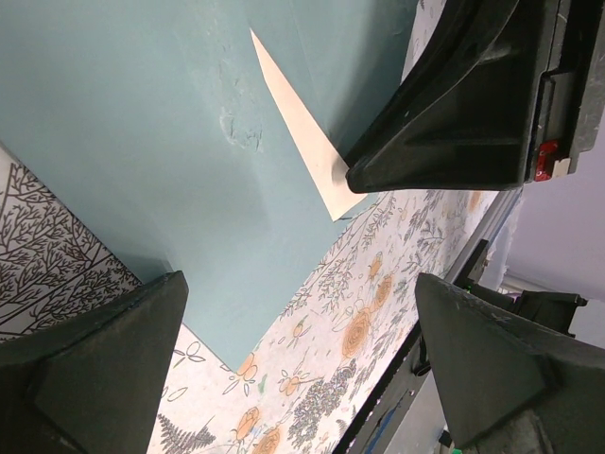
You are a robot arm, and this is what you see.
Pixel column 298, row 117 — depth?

Around 0.181 m.

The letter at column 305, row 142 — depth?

Around 0.190 m.

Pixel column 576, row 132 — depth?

Around 0.167 m.

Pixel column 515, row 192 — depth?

Around 0.678 m.

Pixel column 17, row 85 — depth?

Around 0.096 m.

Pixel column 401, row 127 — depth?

Around 0.182 m.

